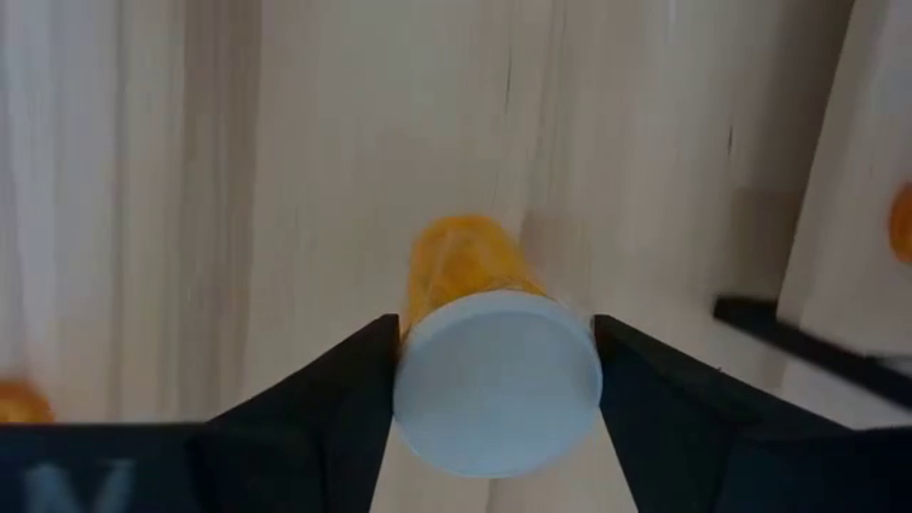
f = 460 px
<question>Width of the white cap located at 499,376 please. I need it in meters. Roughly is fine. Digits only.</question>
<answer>0.04</answer>
